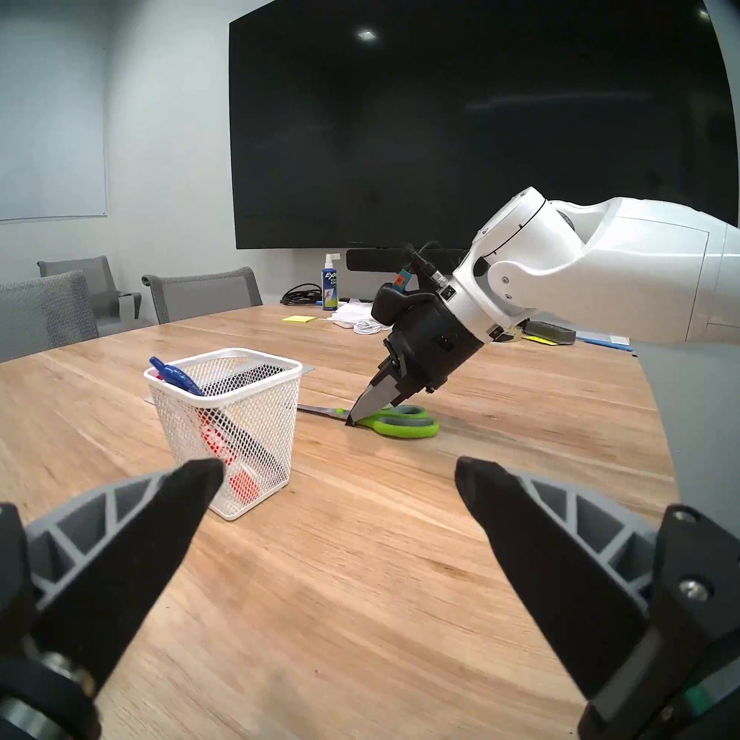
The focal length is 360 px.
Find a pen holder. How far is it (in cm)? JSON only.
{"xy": [241, 425], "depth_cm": 25.0}
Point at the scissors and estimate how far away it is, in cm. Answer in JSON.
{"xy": [406, 422], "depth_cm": 39.8}
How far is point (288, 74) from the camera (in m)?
1.172
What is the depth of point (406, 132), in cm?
102.6
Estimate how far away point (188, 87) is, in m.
1.574
